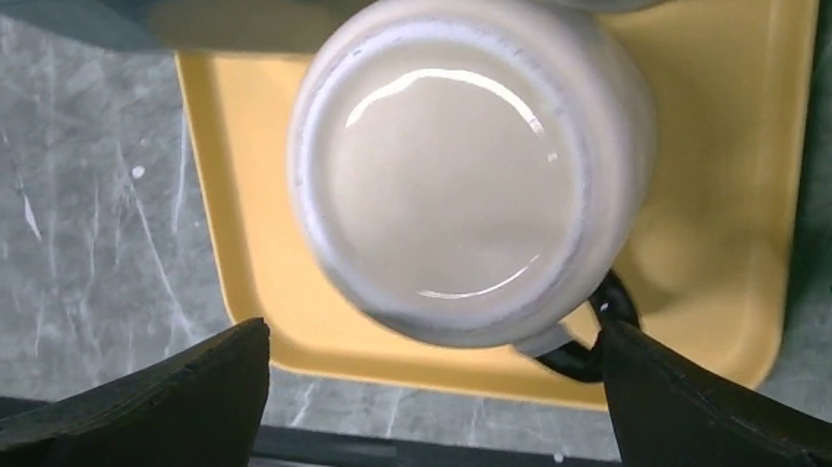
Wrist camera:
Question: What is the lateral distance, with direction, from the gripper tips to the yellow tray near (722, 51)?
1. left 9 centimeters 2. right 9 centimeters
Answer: 2

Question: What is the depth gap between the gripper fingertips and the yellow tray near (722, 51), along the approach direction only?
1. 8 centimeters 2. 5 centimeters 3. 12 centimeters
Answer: 1

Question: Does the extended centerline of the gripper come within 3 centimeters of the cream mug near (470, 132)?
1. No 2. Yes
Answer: 1

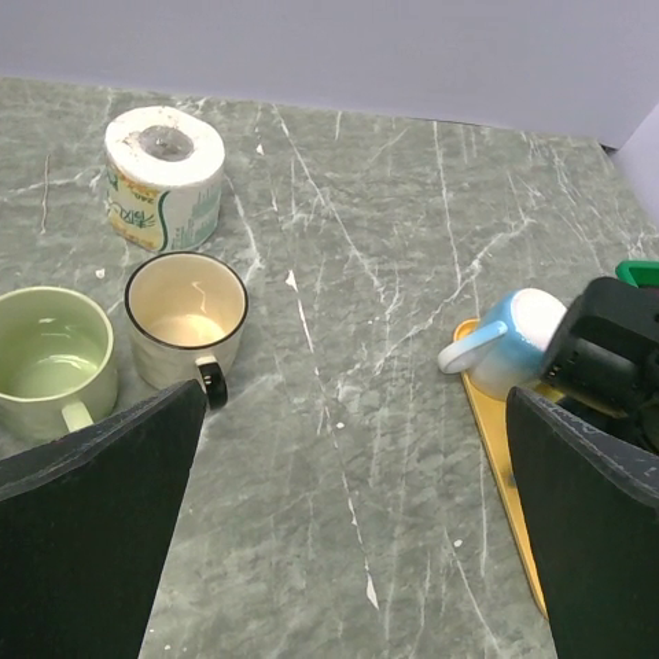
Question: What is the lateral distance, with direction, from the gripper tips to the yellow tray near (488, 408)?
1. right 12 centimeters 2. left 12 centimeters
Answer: 1

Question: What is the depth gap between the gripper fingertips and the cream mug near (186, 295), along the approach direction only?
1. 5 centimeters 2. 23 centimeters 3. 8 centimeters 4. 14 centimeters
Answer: 2

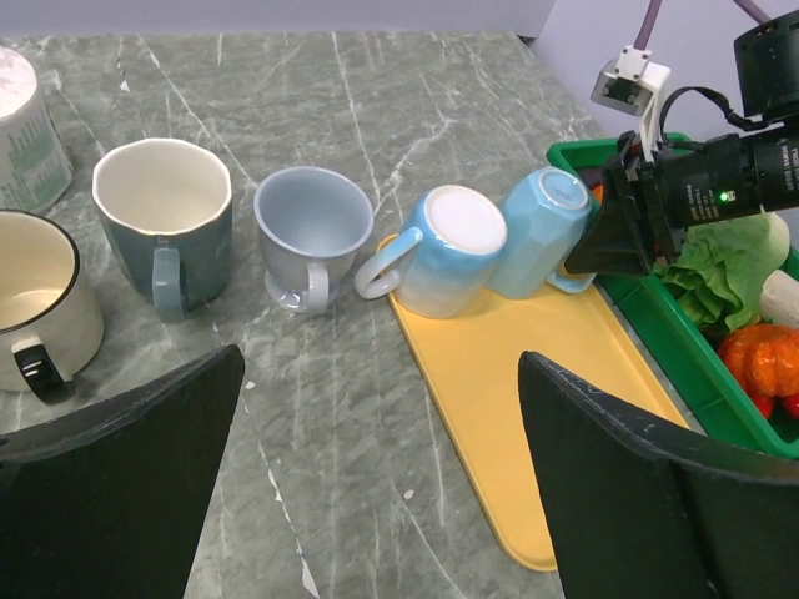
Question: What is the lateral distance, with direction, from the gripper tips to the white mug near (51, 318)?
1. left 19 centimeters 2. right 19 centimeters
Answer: 1

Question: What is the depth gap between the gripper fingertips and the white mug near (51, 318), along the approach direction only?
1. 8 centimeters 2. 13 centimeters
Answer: 1

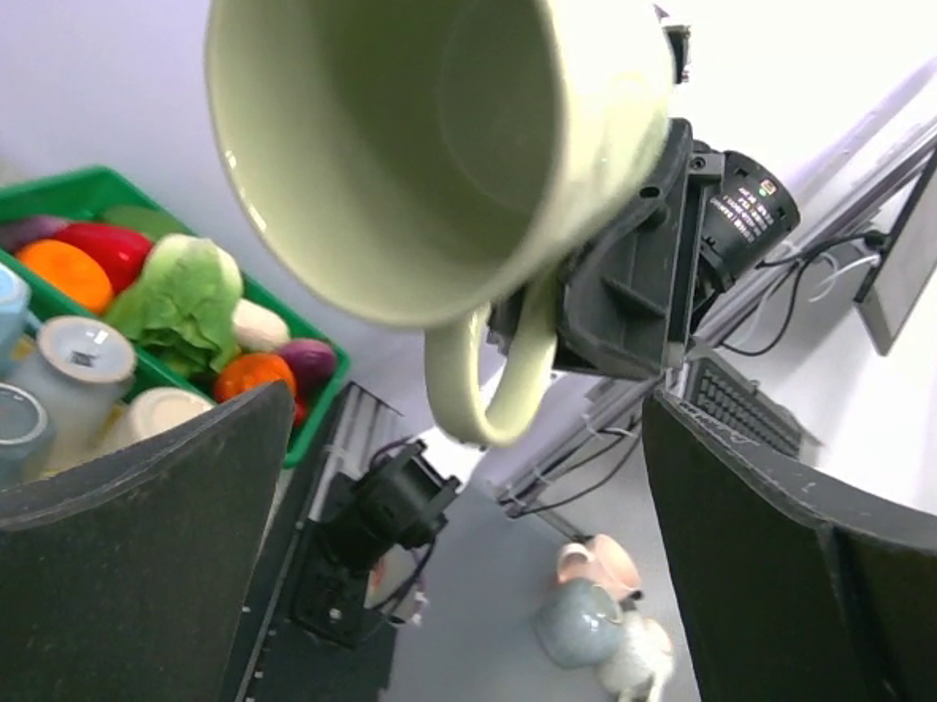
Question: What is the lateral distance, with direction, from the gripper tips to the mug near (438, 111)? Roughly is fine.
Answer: left 1 centimeter

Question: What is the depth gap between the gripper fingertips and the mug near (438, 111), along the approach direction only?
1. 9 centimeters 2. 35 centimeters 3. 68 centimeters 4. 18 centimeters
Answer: 1

